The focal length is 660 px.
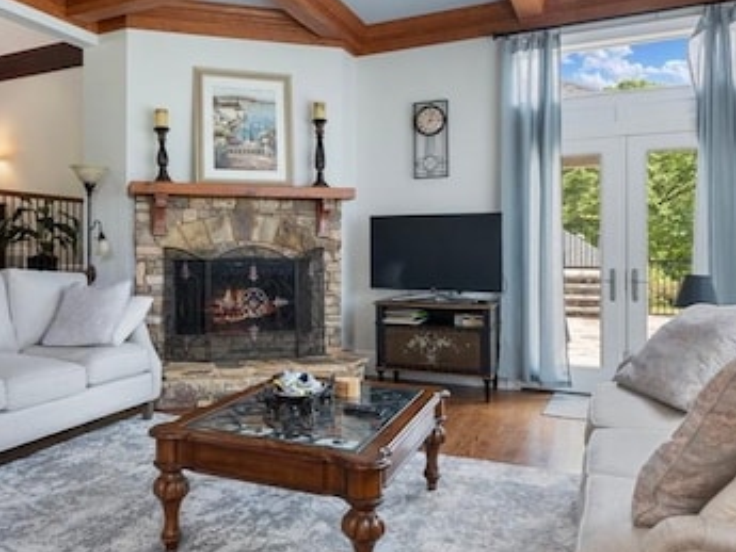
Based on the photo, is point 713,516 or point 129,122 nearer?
point 713,516

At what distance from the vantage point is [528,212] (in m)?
5.48

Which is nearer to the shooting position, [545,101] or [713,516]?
[713,516]

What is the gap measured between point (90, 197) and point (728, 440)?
4.84 m

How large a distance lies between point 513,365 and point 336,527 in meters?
3.15

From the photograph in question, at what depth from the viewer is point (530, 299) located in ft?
18.1

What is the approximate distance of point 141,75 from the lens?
504 centimetres

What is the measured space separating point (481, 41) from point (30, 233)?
4.18 metres

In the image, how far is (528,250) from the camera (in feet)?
18.0

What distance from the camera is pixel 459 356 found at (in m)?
5.35

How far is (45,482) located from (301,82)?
12.6 ft

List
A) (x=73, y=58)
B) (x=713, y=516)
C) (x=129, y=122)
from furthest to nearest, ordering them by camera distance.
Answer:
(x=73, y=58), (x=129, y=122), (x=713, y=516)

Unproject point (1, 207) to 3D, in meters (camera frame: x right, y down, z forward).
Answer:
(-3.45, -0.64, 5.68)

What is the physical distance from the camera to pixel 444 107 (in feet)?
19.1

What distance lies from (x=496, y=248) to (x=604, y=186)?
3.12 feet

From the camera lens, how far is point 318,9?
4.99m

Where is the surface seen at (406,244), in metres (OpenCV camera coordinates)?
(0.29, -0.28, 5.73)

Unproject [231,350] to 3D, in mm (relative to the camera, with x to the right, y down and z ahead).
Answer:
(-1165, 625, 5430)

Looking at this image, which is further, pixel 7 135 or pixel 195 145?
pixel 7 135

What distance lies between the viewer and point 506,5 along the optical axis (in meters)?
5.44

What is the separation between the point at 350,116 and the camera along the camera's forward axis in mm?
6001

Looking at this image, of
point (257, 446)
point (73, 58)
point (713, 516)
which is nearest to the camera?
point (713, 516)

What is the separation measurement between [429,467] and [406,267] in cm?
263
